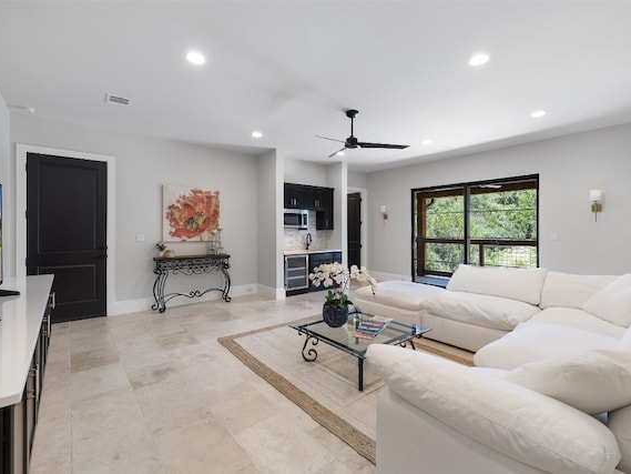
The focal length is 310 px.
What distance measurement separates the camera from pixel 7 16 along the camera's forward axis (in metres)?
2.24

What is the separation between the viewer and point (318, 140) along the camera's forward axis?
501 centimetres

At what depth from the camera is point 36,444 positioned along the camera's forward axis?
195 centimetres

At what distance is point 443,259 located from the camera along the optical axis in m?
6.75

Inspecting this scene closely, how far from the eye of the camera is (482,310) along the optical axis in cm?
299

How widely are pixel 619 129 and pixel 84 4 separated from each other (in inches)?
244

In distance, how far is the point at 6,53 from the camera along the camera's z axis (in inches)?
106

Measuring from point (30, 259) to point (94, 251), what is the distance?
26.1 inches

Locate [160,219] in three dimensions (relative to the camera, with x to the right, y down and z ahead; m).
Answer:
(-2.48, -0.29, 5.09)

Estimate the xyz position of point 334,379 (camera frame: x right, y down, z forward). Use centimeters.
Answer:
(17, 121, 263)

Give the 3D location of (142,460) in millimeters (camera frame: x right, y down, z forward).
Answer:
(-976, 1263, 1802)

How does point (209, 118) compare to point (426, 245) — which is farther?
point (426, 245)

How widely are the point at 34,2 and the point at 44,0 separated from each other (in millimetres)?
84

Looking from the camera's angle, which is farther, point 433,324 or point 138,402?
point 433,324

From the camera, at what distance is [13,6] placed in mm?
2150

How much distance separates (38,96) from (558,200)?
7093 mm

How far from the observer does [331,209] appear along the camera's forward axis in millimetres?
6807

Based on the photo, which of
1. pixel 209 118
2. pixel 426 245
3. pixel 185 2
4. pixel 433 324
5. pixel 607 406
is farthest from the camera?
pixel 426 245

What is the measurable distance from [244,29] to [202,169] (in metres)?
3.50

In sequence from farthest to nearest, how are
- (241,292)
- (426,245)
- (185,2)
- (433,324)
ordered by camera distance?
(426,245) → (241,292) → (433,324) → (185,2)

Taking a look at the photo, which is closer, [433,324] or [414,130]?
[433,324]

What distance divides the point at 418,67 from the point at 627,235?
4036mm

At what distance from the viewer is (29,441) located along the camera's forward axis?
66.5 inches
